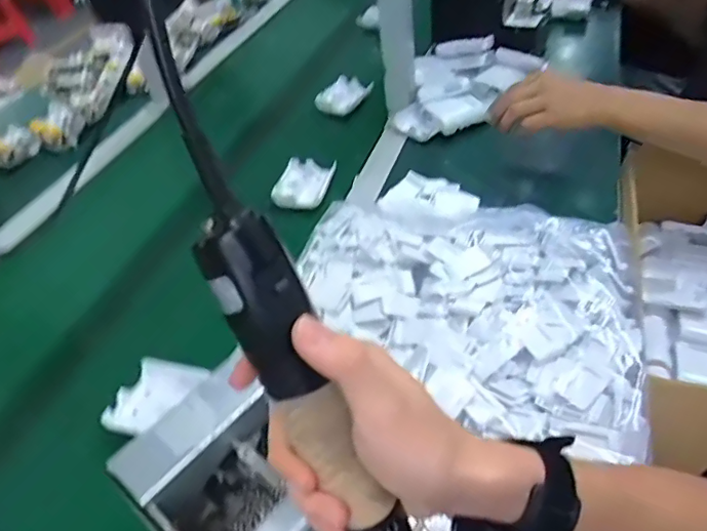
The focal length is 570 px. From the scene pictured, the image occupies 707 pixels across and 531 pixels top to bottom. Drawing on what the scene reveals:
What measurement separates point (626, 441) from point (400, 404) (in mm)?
252

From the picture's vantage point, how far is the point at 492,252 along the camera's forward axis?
0.611m

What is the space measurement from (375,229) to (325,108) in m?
0.356

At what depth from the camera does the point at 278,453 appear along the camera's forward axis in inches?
11.16

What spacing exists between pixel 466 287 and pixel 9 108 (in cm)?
91.5

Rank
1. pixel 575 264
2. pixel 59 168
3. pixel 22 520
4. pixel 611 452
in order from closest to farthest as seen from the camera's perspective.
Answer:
1. pixel 611 452
2. pixel 575 264
3. pixel 22 520
4. pixel 59 168

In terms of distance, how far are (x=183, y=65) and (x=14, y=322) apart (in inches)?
23.52

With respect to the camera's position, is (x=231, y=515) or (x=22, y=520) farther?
(x=22, y=520)

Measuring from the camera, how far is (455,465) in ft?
0.902

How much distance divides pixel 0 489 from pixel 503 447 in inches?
23.36

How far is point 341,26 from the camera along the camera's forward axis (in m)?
1.253

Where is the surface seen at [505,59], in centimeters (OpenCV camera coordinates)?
(24.4, -33.0, 90.1)

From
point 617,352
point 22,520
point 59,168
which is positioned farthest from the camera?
point 59,168

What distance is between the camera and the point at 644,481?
35.2 cm

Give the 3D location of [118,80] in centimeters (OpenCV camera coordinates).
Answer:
(-41.2, -32.6, 101.6)

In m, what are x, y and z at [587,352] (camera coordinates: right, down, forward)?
(0.201, 0.074, 0.486)

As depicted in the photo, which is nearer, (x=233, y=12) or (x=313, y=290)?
(x=313, y=290)

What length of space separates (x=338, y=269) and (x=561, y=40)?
834 mm

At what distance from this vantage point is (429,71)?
36.04 inches

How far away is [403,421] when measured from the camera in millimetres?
263

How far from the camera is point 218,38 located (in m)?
1.201

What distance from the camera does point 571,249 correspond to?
1.863 ft

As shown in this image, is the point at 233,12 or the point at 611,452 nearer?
the point at 611,452
